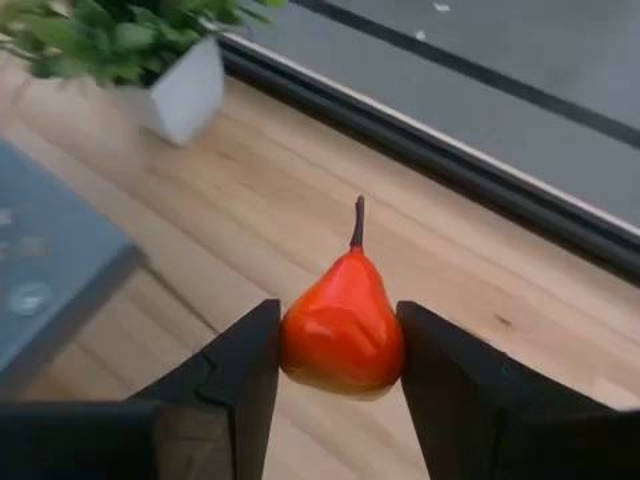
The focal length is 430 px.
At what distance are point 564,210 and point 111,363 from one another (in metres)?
0.30

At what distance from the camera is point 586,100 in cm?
126.0

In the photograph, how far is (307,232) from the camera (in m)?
0.29

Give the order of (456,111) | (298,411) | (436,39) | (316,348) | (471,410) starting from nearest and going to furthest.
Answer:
(471,410)
(316,348)
(298,411)
(456,111)
(436,39)

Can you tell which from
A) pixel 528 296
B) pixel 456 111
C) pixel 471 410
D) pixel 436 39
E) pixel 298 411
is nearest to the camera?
pixel 471 410

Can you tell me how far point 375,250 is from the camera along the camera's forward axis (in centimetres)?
28.3

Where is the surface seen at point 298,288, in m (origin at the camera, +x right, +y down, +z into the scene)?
(-0.014, 0.031, 0.272)

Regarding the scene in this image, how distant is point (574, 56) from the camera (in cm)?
132.4

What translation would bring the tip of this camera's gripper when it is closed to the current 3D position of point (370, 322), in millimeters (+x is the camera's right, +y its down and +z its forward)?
(4, -2, -17)

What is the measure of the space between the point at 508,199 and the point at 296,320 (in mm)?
233

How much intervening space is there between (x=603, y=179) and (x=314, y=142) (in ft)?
3.70

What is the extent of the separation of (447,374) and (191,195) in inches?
10.26

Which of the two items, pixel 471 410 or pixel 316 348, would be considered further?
pixel 316 348

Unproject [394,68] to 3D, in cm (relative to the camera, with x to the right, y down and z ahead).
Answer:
(22.9, -53.2, 134.8)

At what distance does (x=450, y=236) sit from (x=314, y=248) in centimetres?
9.0

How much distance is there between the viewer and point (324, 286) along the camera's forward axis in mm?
100

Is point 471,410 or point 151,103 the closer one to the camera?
point 471,410

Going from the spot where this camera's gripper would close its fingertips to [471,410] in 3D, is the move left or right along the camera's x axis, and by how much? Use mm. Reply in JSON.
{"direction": "right", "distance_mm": 17}

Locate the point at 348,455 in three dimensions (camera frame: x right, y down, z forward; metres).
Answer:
(0.015, 0.115, 0.230)

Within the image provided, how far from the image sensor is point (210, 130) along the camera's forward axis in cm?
32.9

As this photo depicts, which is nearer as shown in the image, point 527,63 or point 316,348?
point 316,348

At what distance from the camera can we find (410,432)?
23.4 centimetres

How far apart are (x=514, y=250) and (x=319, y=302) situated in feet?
0.73

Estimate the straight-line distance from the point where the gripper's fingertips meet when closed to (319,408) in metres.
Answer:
0.15

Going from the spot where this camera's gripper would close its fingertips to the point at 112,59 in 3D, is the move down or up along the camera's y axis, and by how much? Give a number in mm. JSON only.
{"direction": "up", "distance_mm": 111}

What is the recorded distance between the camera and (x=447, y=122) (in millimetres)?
1250

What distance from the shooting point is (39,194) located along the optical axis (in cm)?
12.7
